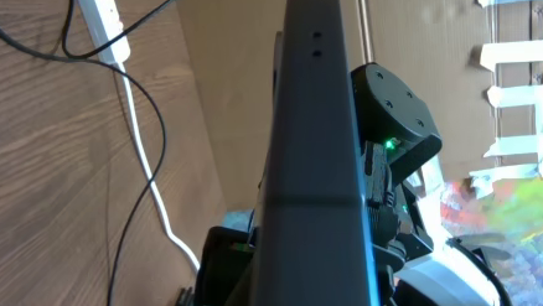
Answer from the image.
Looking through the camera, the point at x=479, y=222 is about 44.8 inches away.
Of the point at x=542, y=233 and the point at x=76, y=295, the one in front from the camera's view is the point at x=76, y=295.
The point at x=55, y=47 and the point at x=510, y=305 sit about 22.8 inches from each other.
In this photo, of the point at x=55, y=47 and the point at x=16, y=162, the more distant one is the point at x=55, y=47.
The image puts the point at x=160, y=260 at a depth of 26.6 inches.
